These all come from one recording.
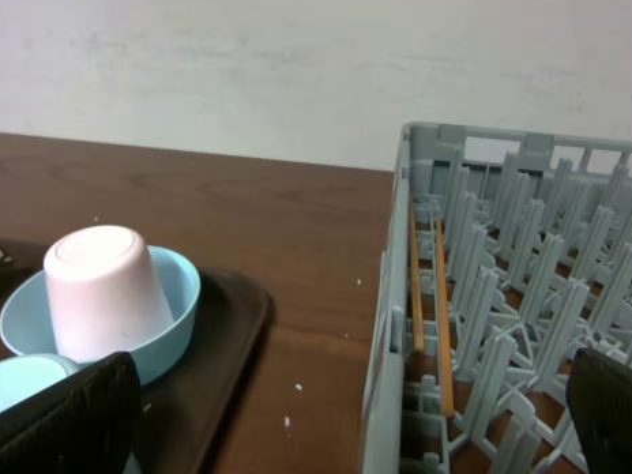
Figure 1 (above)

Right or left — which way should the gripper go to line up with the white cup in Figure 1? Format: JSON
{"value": "left"}

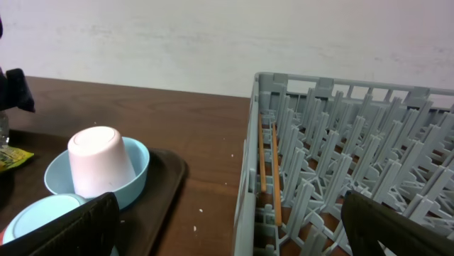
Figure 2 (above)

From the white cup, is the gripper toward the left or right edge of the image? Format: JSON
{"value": "right"}

